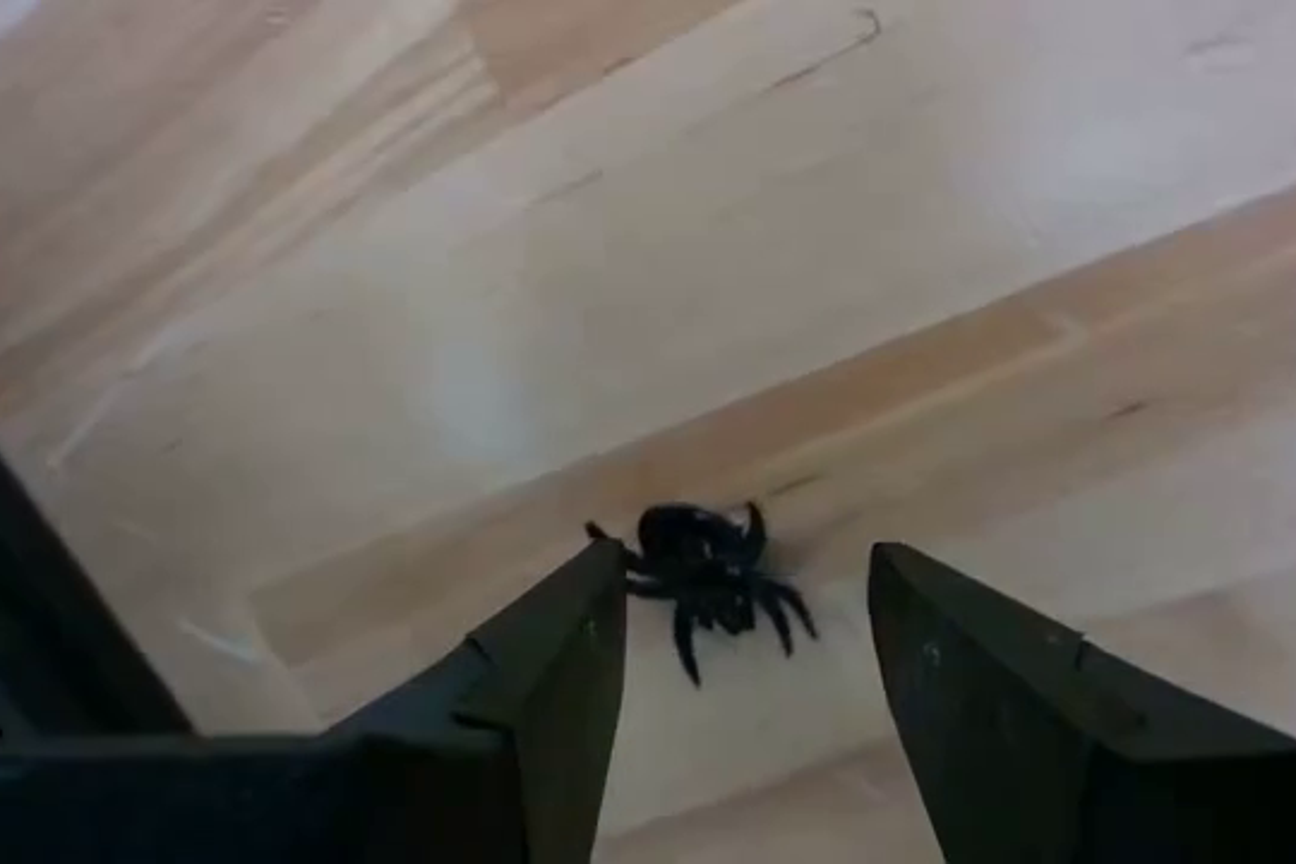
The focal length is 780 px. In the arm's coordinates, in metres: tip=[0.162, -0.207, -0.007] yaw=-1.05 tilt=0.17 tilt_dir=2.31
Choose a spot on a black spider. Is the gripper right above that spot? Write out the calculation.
Black spider: pixel (699, 562)
Spot straight below the gripper: (754, 566)
Error right in the picture ~ -0.008 m
Error up in the picture ~ 0.001 m
Picture right, in the arm's axes = (cos(yaw), sin(yaw)) = (cos(-1.05), sin(-1.05)) = (0.498, -0.867)
Picture up, in the arm's axes = (-sin(yaw), cos(yaw)) = (0.867, 0.498)
Move = error right * picture right + error up * picture up = -0.008 * (0.498, -0.867) + 0.001 * (0.867, 0.498) = (-0.003, 0.007) m
Goal = tip + move = (0.162, -0.207) + (-0.003, 0.007) = (0.159, -0.200) m
Distance to move = sqrt((-0.003)**2 + 0.007**2) = 0.008 m
Lined up (within 0.02 m)? 0.008 < 0.02, so yes
